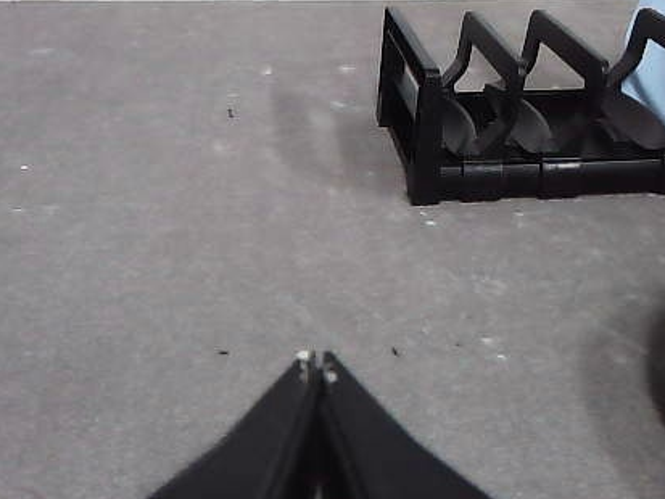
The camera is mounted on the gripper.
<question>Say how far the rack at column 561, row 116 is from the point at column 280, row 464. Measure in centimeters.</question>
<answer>45.9</answer>
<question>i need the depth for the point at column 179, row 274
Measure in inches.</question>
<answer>13.9</answer>
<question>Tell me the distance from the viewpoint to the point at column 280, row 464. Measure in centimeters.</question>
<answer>9.0</answer>
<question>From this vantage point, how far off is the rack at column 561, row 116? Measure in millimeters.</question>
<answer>503</answer>
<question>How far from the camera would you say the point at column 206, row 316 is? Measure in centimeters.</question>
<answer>32.7</answer>
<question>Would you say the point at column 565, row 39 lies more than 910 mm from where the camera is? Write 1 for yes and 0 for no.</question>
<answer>0</answer>
